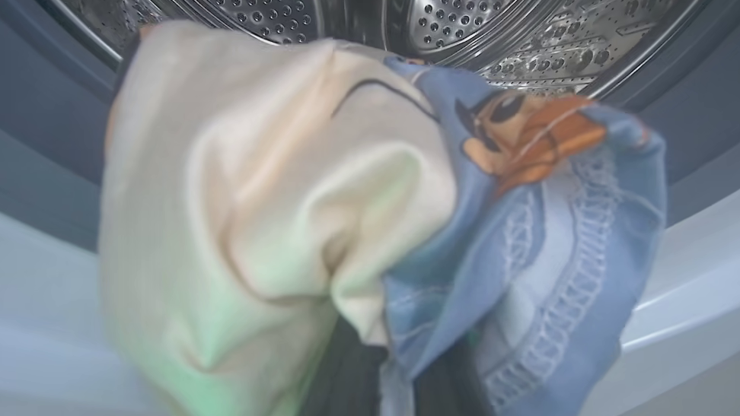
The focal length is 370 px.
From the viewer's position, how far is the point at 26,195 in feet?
0.373

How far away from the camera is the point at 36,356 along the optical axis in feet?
0.459

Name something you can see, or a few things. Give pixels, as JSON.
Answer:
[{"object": "clothes", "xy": [375, 223]}]

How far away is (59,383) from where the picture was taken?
0.150 meters

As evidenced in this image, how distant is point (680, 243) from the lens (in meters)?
0.150
